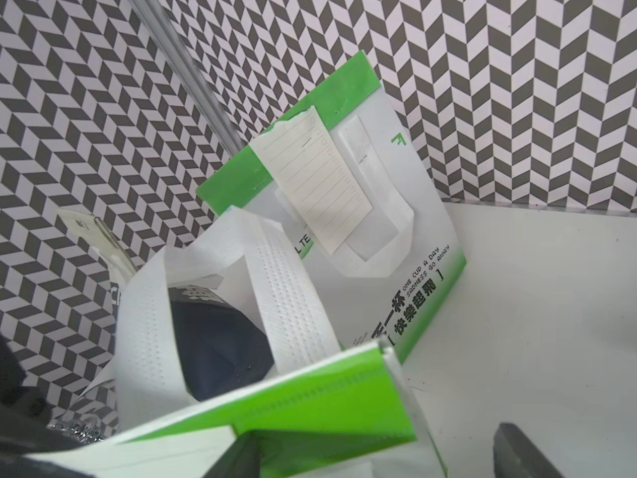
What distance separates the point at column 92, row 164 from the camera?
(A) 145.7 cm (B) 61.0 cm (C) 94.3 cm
(B) 61.0 cm
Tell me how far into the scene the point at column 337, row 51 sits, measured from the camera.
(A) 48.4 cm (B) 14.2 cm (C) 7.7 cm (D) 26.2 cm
(A) 48.4 cm
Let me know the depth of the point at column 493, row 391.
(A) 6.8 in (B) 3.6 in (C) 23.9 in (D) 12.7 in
(D) 12.7 in
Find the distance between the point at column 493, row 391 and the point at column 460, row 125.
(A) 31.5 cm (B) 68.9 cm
(A) 31.5 cm
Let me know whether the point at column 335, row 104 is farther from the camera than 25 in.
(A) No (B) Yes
(A) No
